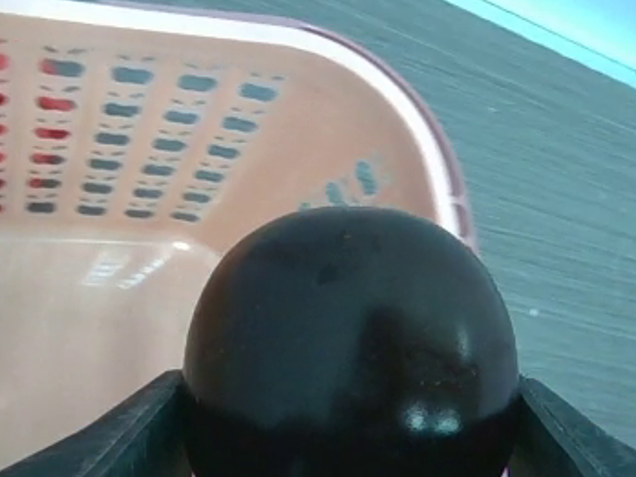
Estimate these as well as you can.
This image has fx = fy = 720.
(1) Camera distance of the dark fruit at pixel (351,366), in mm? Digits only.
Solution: 116
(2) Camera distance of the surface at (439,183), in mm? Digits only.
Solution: 246
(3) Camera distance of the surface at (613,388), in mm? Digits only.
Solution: 478
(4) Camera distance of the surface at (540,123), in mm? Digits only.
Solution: 522
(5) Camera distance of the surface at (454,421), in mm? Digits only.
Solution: 115
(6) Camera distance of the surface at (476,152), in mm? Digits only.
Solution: 489
